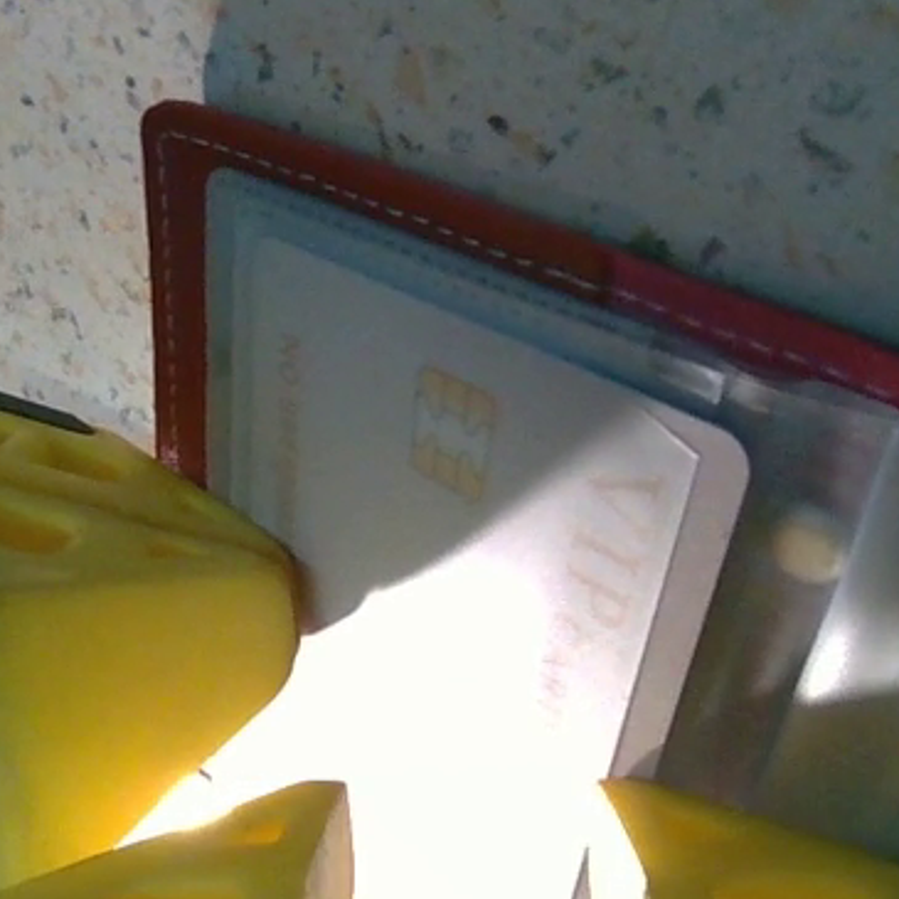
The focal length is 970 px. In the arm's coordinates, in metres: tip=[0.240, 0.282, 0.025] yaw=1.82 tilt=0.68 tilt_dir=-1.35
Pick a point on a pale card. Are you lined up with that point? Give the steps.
Pale card: at (479, 538)
Where the gripper would land if lowered vertically: (521, 780)
Error right in the image ≈ -0.004 m
Error up in the image ≈ 0.027 m
Image right, in the arm's axes = (cos(yaw), sin(yaw)) = (cos(1.82), sin(1.82)) = (-0.247, 0.969)
Image up, in the arm's axes = (-sin(yaw), cos(yaw)) = (-0.969, -0.247)
Move = error right × image right + error up × image up = -0.004 × (-0.247, 0.969) + 0.027 × (-0.969, -0.247) = (-0.025, -0.011) m
Target = tip + move = (0.240, 0.282) + (-0.025, -0.011) = (0.215, 0.271) m
Length of the move = √((-0.025)² + (-0.011)²) = 0.027 m
Lined up (within 0.02 m)? 0.027 ≥ 0.02, so no
